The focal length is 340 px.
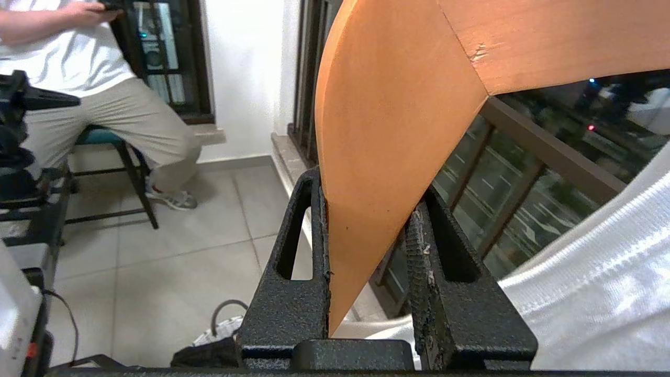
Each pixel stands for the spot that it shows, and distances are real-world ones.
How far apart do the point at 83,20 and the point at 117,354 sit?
3.779ft

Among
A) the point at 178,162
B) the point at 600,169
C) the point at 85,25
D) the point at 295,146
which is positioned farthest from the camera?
the point at 295,146

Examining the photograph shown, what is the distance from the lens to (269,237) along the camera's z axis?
167.2 centimetres

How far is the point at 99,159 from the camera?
1792 mm

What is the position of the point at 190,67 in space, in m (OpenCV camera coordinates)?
(-0.775, -0.635, 1.782)

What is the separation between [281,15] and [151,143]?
0.864 m

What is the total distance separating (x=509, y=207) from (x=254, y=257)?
121.0 cm

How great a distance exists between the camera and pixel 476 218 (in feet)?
2.444

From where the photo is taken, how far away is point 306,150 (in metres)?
1.684

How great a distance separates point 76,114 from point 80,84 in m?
0.106

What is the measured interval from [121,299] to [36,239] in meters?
0.900

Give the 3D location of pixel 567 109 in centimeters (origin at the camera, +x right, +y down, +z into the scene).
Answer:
(36.7, -12.8, 54.8)

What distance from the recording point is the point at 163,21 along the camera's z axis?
5.292ft

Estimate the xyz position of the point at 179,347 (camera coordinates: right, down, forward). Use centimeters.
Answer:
(-59.1, 58.8, 125.6)

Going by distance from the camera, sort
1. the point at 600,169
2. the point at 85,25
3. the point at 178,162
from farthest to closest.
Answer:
1. the point at 178,162
2. the point at 85,25
3. the point at 600,169

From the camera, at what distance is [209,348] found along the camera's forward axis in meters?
0.948

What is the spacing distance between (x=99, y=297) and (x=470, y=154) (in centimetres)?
149.6

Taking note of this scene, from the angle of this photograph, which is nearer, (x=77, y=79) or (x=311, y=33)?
(x=77, y=79)

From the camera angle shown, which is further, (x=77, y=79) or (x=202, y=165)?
(x=202, y=165)

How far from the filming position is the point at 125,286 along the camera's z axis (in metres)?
1.415

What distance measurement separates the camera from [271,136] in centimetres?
190.0

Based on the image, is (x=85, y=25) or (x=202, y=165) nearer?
(x=85, y=25)

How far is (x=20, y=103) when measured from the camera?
1.882 feet
